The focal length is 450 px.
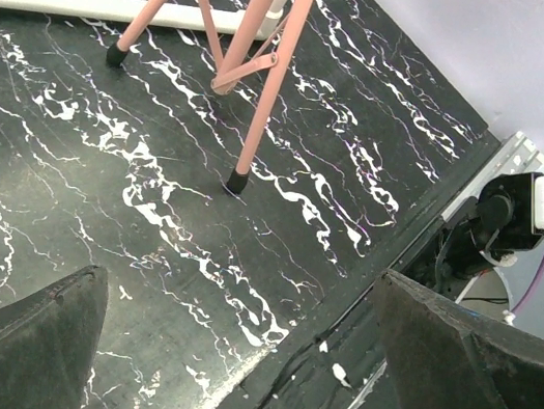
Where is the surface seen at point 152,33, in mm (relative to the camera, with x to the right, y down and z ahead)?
(-143, -203, 534)

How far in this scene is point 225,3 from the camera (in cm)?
60.4

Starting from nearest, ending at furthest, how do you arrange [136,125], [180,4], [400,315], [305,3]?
1. [400,315]
2. [305,3]
3. [136,125]
4. [180,4]

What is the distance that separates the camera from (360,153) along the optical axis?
1.936 feet

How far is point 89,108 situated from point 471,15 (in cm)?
57.0

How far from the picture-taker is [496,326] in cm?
9.7

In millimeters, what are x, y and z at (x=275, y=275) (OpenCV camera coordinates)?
(3, 75, 469)

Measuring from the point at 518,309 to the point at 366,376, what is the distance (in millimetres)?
255

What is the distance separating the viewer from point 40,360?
99 millimetres

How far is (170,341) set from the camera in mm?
399

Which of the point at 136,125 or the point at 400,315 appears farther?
the point at 136,125

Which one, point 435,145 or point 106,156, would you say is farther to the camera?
point 435,145

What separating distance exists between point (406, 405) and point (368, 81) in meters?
0.59

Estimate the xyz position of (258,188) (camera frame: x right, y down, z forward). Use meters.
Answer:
(-0.016, -0.018, 0.505)

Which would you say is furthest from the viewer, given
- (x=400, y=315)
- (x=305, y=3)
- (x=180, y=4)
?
(x=180, y=4)

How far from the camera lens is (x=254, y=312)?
44.3 cm

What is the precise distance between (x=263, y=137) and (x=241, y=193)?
8.4 centimetres

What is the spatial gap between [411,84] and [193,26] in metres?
0.34

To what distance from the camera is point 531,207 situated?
450 mm

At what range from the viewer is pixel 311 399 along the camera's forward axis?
432 millimetres

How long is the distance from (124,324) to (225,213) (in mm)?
153

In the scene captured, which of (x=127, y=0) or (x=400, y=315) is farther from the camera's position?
(x=127, y=0)

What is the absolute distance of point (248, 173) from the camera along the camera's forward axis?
0.48 m
